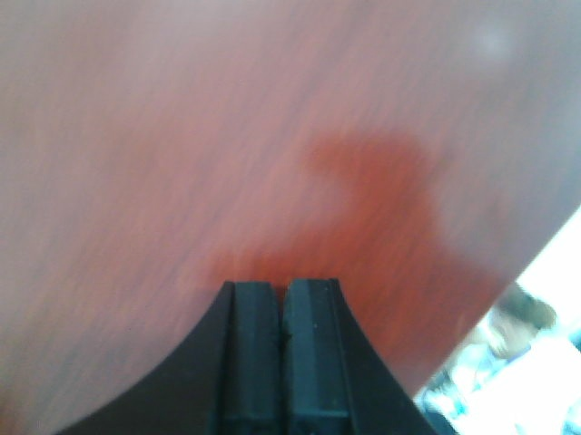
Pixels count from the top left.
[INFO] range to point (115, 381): 122 millimetres.
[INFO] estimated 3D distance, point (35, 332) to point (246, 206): 65 millimetres.
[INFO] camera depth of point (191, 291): 120 millimetres.
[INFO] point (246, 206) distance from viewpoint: 118 millimetres.
